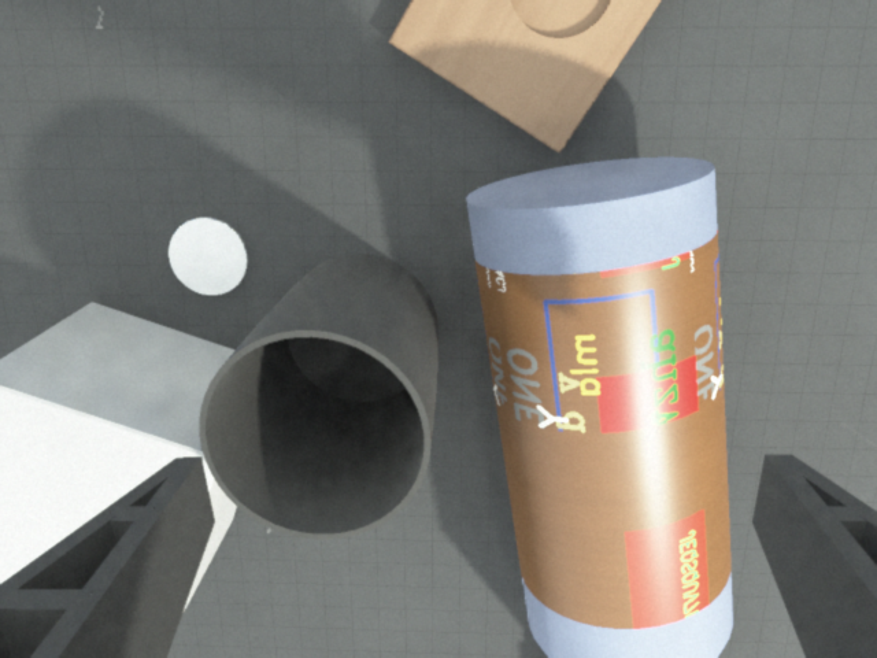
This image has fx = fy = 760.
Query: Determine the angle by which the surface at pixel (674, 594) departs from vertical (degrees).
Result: 73
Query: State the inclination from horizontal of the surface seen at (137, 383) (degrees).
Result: 90
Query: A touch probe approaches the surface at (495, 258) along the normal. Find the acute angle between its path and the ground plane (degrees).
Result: 34
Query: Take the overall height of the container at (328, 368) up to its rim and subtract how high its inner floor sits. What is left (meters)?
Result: 0.07
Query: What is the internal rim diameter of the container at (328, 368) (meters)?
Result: 0.05
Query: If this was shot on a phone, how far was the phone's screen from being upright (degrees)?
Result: 70
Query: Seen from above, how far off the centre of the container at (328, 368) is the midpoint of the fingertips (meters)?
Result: 0.04
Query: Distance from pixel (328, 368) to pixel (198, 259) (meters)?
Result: 0.05
